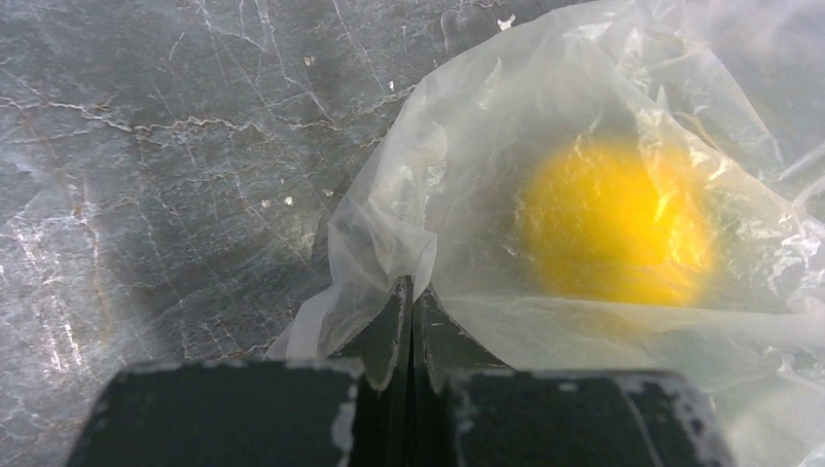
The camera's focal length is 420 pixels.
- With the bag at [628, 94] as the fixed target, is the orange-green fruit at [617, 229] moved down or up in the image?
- up
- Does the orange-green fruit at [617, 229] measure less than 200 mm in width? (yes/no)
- yes
